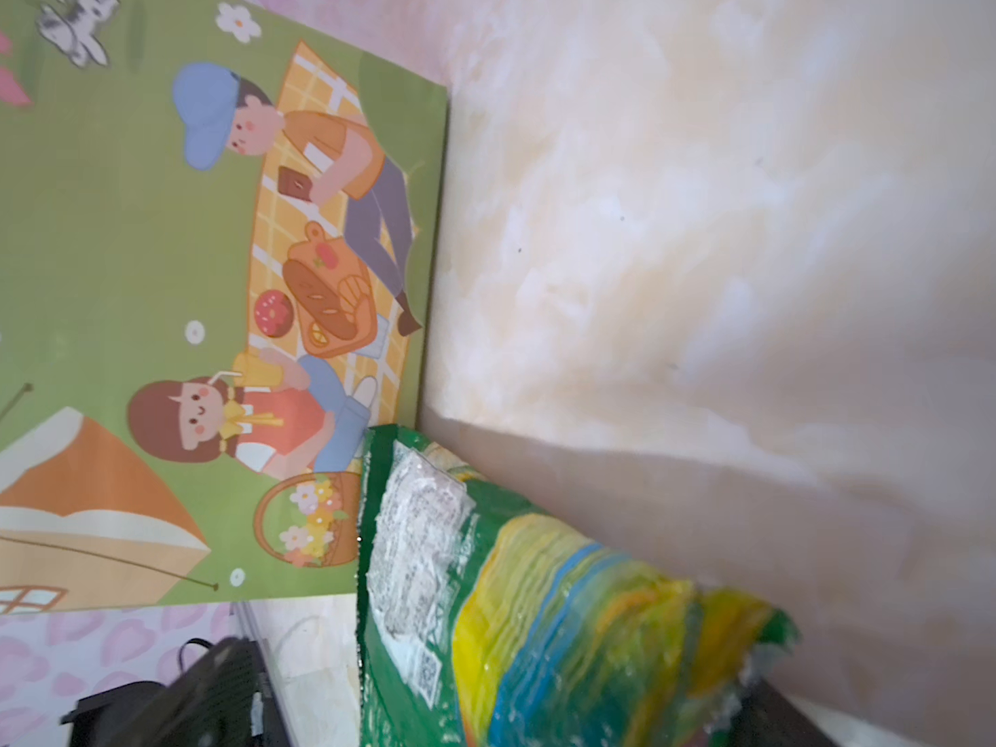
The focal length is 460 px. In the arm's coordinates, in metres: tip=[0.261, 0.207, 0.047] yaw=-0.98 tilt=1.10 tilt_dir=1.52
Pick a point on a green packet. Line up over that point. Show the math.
Green packet: pixel (522, 629)
Going straight down, the gripper lands at: (479, 658)
Offset right in the picture ≈ 0.012 m
Offset up in the picture ≈ 0.009 m
Picture right, in the arm's axes = (cos(yaw), sin(yaw)) = (cos(-0.98), sin(-0.98)) = (0.557, -0.830)
Picture up, in the arm's axes = (-sin(yaw), cos(yaw)) = (0.830, 0.557)
Move = offset right * picture right + offset up * picture up = 0.012 * (0.557, -0.830) + 0.009 * (0.830, 0.557) = (0.014, -0.005) m
Goal = tip + move = (0.261, 0.207) + (0.014, -0.005) = (0.275, 0.202) m
Length of the move = sqrt(0.014^2 + (-0.005)^2) = 0.015 m
Already lined up (within 0.02 m)? 0.015 < 0.02, so yes
